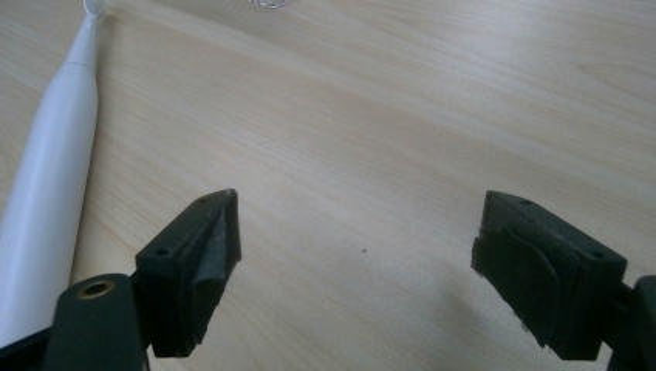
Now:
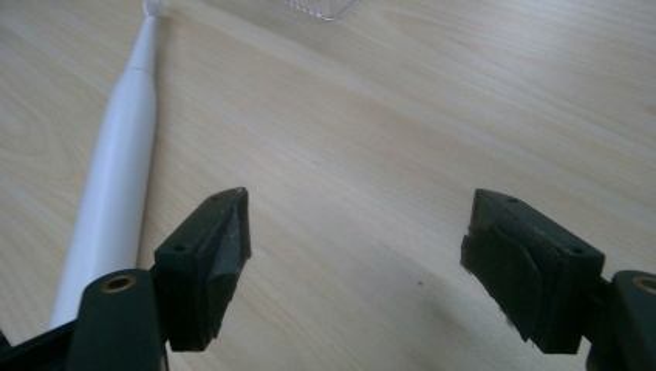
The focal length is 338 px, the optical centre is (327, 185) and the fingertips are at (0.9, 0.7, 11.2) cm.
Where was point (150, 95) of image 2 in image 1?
[91, 89]
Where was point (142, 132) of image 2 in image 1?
[79, 125]
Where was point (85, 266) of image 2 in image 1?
[9, 272]
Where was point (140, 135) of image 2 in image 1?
[76, 127]
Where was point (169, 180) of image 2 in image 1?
[111, 172]
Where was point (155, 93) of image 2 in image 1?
[96, 88]
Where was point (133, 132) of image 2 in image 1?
[68, 124]
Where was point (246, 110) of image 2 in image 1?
[191, 99]
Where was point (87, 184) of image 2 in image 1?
[16, 180]
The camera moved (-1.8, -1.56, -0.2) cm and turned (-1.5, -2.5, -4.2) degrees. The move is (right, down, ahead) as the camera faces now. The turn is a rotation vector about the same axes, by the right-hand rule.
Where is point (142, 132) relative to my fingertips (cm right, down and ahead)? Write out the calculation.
In image 1: (79, 125)
Lens distortion: small
Without the rotation = (79, 125) rotated by (1.5, 2.5, 4.2) degrees = (105, 101)
Shift in x = 105 − 142 = -37 px
Pixels from centre = 105 − 327 = -222 px
Depth = (focal length × move right − pixels from centre × move ahead) / shift = (338 × (-1.8) − (-222) × (-0.2)) / (-37) = (-608.4 − 44.4) / (-37) = -652.8 / (-37) = 17.6 cm
Right of the camera = (x − centre x) × depth / focal length = (142 − 327) × 17.6 / 338 = -9.6 cm
Down from the camera = (y − centre y) × depth / focal length = (132 − 185) × 17.6 / 338 = -2.8 cm
From the fingertips = (right, down, depth) − fingertips = (-9.6, -2.8, 17.6) − (0.9, 0.7, 11.2) = (-10.5, -3.5, 6.4) cm
If I closed now, would that point be between the fingertips? no
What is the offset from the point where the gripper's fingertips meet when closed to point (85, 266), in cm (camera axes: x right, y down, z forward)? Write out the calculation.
In image 1: (9, 272)
Lens distortion: small
Without the rotation = (9, 272) rotated by (1.5, 2.5, 4.2) degrees = (32, 238)
Shift in x = 32 − 85 = -53 px
Pixels from centre = 32 − 327 = -295 px
Depth = (focal length × move right − pixels from centre × move ahead) / shift = (338 × (-1.8) − (-295) × (-0.2)) / (-53) = (-608.4 − 59) / (-53) = -667.4 / (-53) = 12.6 cm
Right of the camera = (x − centre x) × depth / focal length = (85 − 327) × 12.6 / 338 = -9.0 cm
Down from the camera = (y − centre y) × depth / focal length = (266 − 185) × 12.6 / 338 = 3.0 cm
From the fingertips = (right, down, depth) − fingertips = (-9.0, 3.0, 12.6) − (0.9, 0.7, 11.2) = (-9.9, 2.3, 1.4) cm
If I closed now, would that point be between the fingertips? no
